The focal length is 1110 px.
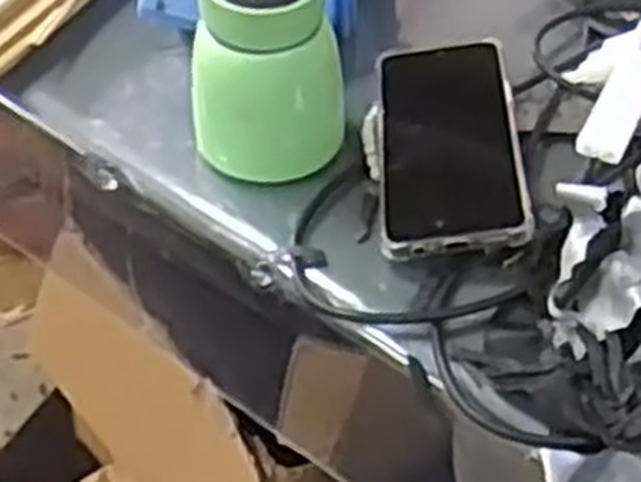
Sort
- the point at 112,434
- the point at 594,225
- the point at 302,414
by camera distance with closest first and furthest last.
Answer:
the point at 594,225, the point at 302,414, the point at 112,434

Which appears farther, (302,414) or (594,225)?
(302,414)

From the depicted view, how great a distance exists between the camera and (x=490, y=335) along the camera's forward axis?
53.8 cm

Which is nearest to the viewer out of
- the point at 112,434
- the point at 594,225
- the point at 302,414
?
the point at 594,225

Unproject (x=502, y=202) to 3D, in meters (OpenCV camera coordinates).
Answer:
(0.096, -0.020, 0.577)

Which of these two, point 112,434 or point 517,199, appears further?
point 112,434

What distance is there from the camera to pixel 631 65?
0.637m

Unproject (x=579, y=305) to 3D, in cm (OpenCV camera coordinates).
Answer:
(13.1, 3.3, 55.0)

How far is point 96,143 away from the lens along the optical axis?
0.664 m

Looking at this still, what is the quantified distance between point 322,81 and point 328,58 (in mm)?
14

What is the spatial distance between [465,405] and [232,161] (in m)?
0.201

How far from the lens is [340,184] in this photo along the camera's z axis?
2.035ft

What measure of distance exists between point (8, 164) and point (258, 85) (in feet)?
2.812

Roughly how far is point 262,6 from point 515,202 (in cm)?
16.4

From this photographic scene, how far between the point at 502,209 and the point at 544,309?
0.059m

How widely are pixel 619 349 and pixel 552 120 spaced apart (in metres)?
0.179

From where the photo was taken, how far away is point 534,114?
651 mm

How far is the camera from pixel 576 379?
517 mm

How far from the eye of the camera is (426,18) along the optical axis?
2.584ft

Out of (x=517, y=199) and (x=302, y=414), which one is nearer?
(x=517, y=199)

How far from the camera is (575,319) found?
54.0cm

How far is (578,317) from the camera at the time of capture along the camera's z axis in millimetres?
541

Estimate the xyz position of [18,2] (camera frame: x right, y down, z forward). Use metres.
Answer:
(-0.184, -0.148, 0.698)
